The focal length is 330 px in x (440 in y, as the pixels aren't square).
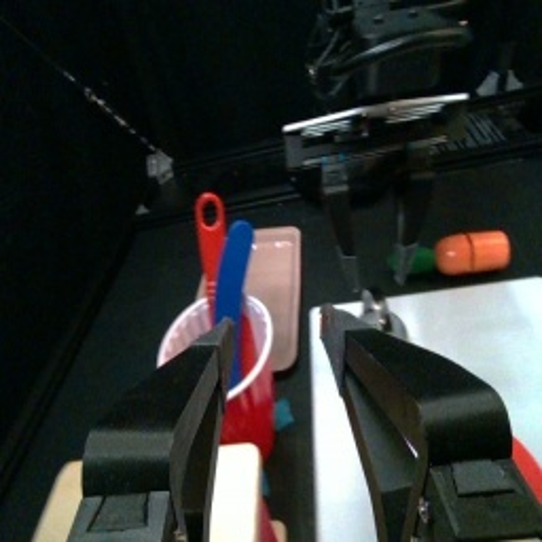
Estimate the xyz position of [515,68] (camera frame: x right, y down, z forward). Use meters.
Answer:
(0.455, -0.284, 0.609)

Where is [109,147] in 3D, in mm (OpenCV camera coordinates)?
(-298, -173, 606)

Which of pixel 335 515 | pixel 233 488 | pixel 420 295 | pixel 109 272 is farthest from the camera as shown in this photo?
pixel 109 272

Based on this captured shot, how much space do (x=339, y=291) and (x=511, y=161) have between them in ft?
1.06

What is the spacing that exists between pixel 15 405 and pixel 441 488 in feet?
1.59

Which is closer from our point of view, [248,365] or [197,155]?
[248,365]

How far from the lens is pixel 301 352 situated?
0.38m

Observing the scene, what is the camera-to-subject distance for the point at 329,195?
0.846ft

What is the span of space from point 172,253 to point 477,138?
1.754 ft

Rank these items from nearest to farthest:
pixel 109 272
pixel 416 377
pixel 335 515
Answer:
1. pixel 416 377
2. pixel 335 515
3. pixel 109 272

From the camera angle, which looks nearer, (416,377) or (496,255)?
(416,377)

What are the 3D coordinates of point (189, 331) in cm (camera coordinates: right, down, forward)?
(-7.5, 4.1, 30.6)

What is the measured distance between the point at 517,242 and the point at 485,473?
0.42m

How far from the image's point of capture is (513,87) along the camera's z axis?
2.007ft

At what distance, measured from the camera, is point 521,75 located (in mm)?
611

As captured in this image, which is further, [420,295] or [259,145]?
[259,145]

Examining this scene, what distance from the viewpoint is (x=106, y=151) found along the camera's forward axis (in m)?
0.60

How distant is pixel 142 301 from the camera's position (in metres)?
0.51

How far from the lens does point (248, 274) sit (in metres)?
0.48

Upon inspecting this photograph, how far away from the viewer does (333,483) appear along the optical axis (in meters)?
0.28

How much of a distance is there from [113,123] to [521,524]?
70.5 centimetres

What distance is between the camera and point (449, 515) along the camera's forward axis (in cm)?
6.4

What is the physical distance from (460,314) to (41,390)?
508 mm
